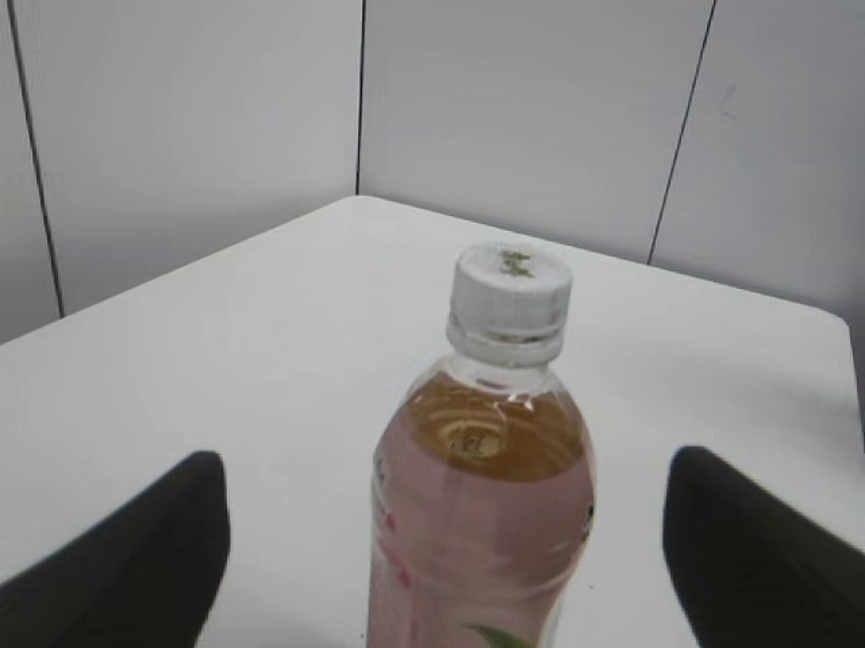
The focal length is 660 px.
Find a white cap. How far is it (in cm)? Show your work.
Location: (511, 289)
Edges: (451, 297), (566, 312)
Span in the image = √((566 - 451)² + (312 - 297)²) = 116 px
True span ≈ 2.8 cm
Depth = focal length × true span / span in the image = 660 × 2.8 / 116 = 15.9 cm
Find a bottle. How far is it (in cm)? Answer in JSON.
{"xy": [484, 465], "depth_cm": 15.7}
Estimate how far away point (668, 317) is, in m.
0.634
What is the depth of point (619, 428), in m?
0.471
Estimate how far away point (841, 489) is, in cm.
43.5
